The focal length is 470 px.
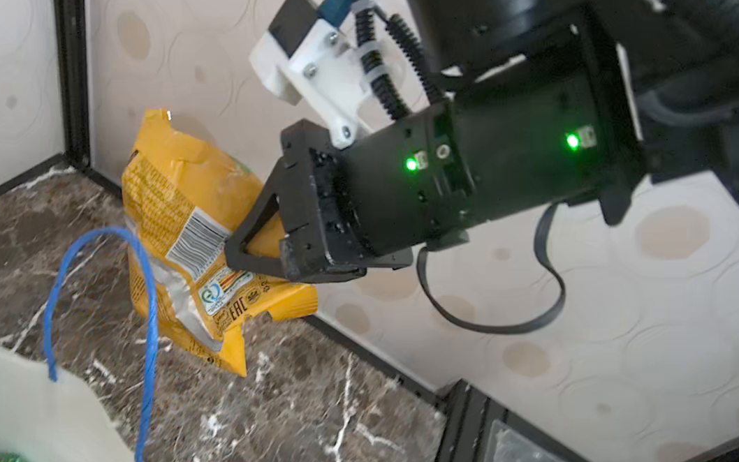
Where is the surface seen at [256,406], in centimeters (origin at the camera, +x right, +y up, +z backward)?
(-14.2, -20.7, -55.1)

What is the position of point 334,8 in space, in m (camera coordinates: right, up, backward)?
(-0.021, 0.106, -0.261)

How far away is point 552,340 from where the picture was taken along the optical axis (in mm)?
648

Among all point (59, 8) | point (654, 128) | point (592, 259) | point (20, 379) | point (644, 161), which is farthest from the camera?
point (59, 8)

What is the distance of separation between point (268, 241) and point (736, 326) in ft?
1.742

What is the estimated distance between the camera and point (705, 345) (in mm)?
587

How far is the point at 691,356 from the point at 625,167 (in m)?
0.504

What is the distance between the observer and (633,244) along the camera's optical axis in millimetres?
562

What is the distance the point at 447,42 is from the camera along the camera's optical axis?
0.193 meters

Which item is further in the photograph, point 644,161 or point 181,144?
point 181,144

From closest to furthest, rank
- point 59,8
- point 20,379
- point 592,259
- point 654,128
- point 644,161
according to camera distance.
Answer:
point 654,128
point 644,161
point 20,379
point 592,259
point 59,8

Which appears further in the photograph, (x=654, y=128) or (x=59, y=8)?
(x=59, y=8)

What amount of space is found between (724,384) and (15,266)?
87.1cm

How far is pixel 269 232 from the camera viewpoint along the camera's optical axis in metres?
0.280

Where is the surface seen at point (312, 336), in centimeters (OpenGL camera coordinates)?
(-8.6, -14.5, -66.4)

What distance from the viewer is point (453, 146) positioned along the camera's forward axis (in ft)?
0.689

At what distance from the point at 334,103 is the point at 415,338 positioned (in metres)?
0.522

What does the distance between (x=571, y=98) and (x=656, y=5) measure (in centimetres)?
3.2

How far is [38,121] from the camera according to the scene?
0.669 meters

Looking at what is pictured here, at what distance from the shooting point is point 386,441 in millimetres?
596

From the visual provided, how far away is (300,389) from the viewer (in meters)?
0.594

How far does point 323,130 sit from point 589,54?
0.108m

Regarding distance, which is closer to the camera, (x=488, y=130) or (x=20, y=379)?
(x=488, y=130)
